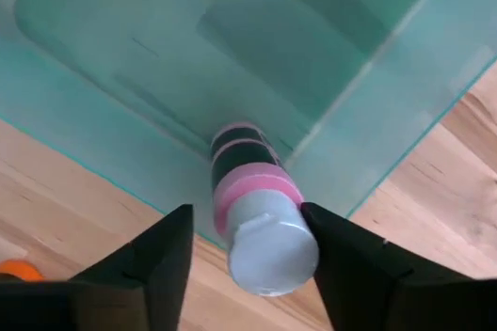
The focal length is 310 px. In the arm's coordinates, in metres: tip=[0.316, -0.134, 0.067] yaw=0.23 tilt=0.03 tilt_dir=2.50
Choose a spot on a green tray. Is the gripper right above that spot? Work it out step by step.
Green tray: at (104, 77)
Spot straight below the gripper: (252, 212)
Gap right in the image ≈ -0.077 m
Gap up in the image ≈ 0.042 m
Image right, in the arm's axes = (cos(yaw), sin(yaw)) = (cos(0.23), sin(0.23)) = (0.974, 0.228)
Image up, in the arm's axes = (-sin(yaw), cos(yaw)) = (-0.228, 0.974)
Move = gap right × image right + gap up × image up = -0.077 × (0.974, 0.228) + 0.042 × (-0.228, 0.974) = (-0.085, 0.023) m
Goal = tip + move = (0.316, -0.134) + (-0.085, 0.023) = (0.231, -0.111) m
Distance to move = √((-0.085)² + 0.023²) = 0.088 m
Lined up (within 0.02 m)? 0.088 ≥ 0.02, so no
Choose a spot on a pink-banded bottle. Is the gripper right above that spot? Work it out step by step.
Pink-banded bottle: at (256, 218)
Spot straight below the gripper: (252, 212)
Gap right in the image ≈ -0.001 m
Gap up in the image ≈ 0.013 m
Image right, in the arm's axes = (cos(yaw), sin(yaw)) = (cos(0.23), sin(0.23)) = (0.974, 0.228)
Image up, in the arm's axes = (-sin(yaw), cos(yaw)) = (-0.228, 0.974)
Move = gap right × image right + gap up × image up = -0.001 × (0.974, 0.228) + 0.013 × (-0.228, 0.974) = (-0.004, 0.012) m
Goal = tip + move = (0.316, -0.134) + (-0.004, 0.012) = (0.312, -0.122) m
Distance to move = √((-0.004)² + 0.012²) = 0.013 m
Lined up (within 0.02 m)? 0.013 < 0.02, so yes
